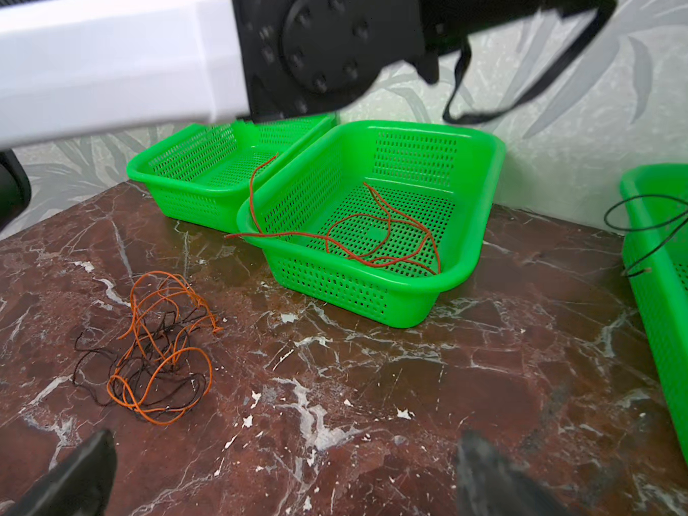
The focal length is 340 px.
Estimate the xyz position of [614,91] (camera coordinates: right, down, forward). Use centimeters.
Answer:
(33.6, -20.1, 50.7)

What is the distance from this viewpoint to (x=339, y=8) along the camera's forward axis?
0.433 feet

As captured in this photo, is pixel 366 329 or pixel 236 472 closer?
pixel 236 472

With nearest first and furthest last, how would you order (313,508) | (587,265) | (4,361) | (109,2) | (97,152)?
(109,2)
(313,508)
(4,361)
(587,265)
(97,152)

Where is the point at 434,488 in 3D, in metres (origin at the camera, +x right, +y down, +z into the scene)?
(0.066, 0.166, 0.288)

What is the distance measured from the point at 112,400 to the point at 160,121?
301mm

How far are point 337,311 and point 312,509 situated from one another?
0.636 ft

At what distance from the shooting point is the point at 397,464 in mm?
298

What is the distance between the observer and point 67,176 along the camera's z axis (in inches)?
25.06

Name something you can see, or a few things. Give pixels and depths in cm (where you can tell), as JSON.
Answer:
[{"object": "marble tabletop", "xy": [413, 391], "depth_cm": 34.8}, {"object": "red cable", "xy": [376, 242]}]

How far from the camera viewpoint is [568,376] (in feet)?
1.219

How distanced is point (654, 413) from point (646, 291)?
0.361 feet

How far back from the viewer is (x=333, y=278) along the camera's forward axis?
1.223 feet

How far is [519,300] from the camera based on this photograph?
1.454 feet

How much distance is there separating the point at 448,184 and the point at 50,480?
0.613 metres

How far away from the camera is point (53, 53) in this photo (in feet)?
0.404

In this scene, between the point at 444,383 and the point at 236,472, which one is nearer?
the point at 236,472

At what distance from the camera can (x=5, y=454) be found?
0.272 metres
